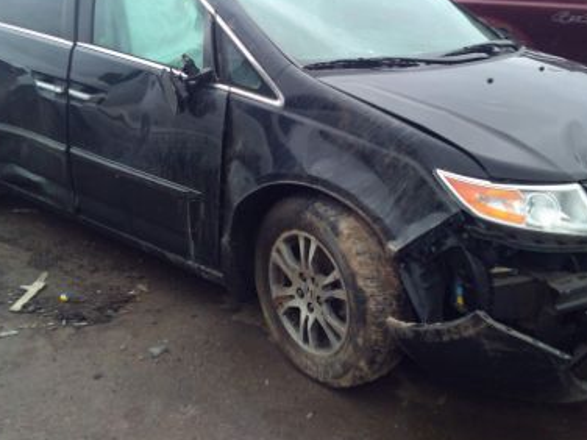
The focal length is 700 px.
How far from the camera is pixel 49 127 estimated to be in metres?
3.87

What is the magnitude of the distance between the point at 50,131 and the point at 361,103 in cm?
201

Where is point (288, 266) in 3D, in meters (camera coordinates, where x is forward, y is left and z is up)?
(2.96, 0.02, -0.19)

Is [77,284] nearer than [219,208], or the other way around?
[219,208]

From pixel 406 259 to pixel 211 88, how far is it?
3.93 feet

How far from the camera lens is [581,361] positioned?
248 cm

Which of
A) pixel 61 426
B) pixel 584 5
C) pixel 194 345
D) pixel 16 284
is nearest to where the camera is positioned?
pixel 61 426

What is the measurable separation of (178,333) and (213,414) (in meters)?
0.67

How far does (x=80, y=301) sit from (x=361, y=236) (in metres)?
1.84

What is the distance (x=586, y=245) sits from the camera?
237cm

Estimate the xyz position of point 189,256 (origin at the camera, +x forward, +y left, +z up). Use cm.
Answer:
(336, 49, -17)

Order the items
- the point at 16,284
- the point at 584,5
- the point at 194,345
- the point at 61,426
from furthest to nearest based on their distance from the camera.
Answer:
the point at 584,5
the point at 16,284
the point at 194,345
the point at 61,426

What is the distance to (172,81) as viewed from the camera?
311cm

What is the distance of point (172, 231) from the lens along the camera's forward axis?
3.38m

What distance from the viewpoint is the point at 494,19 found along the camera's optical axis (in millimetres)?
6095

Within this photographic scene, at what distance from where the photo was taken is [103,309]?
3688 mm

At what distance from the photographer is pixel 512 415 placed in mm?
2876

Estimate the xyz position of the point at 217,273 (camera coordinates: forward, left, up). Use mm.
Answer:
(3245, 347, -245)

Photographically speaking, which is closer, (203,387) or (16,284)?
(203,387)

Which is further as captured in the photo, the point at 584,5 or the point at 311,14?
the point at 584,5

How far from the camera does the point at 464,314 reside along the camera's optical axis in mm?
2440

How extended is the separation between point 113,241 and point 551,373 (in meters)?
2.93

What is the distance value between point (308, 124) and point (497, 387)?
120 cm
